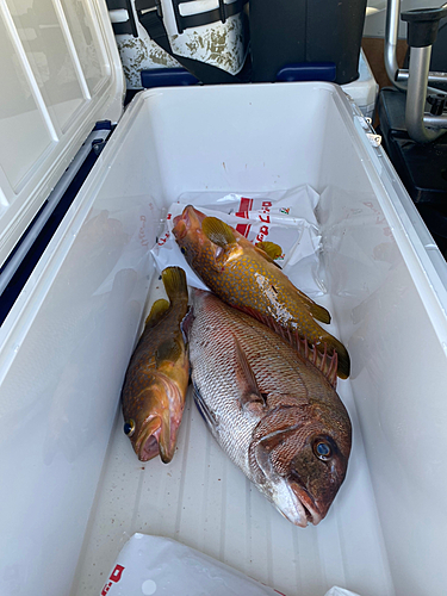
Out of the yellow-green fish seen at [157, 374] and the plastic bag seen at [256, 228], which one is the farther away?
plastic bag
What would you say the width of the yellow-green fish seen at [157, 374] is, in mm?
96
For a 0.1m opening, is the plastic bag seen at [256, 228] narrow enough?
no
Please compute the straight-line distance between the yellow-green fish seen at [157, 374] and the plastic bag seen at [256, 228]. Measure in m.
0.477
